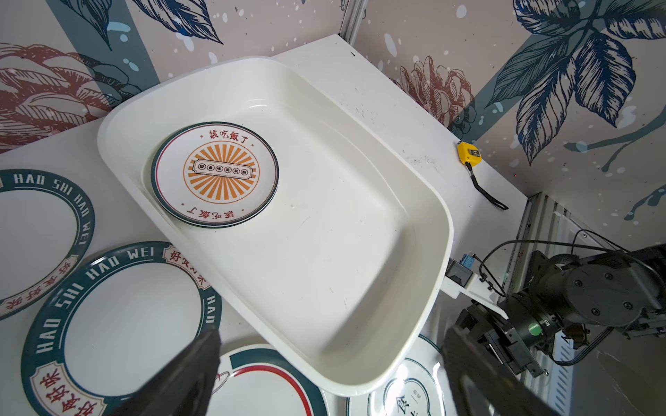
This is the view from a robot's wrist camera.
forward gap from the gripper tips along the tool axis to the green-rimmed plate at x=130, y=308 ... 135 millimetres
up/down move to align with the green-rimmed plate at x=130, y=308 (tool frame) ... 144 millimetres down
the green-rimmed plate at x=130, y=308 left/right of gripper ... left
